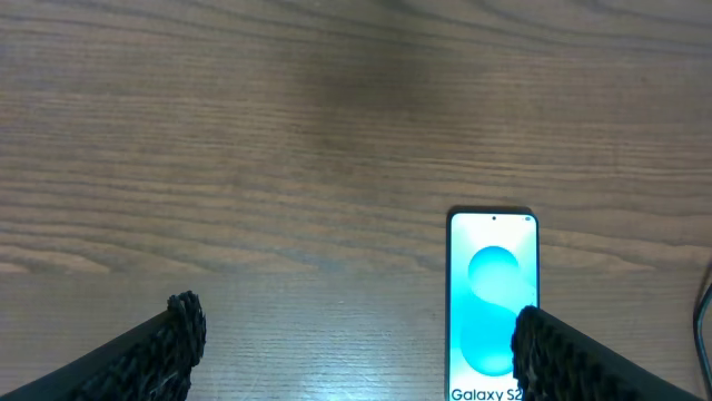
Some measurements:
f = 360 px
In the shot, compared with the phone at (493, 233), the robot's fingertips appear lower.
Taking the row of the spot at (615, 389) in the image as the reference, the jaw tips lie above it.
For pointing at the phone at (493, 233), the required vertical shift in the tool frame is down.
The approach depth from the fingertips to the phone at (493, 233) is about 18 centimeters.
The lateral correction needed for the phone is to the right.
